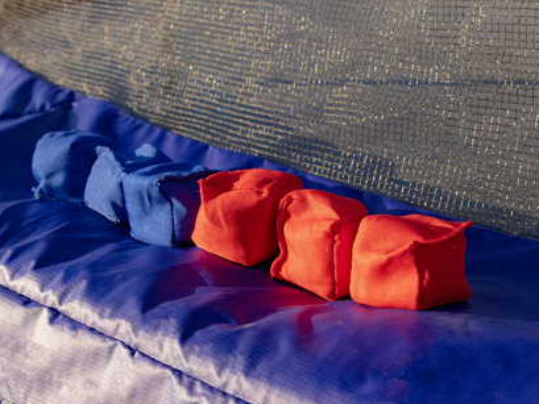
1. Tell me how far it is between point (233, 108) and the red bean bag at (409, 262). Roughly is fine.
Estimated: 37 cm.
2. The red bean bag at (409, 262) closer than point (233, 108)?
yes
3. Is the separation between point (137, 334) and the camera under 30 cm?
no
4. How far is point (338, 24) from me, looking through this camera? Roughly is fine.
Roughly 110 cm from the viewpoint.
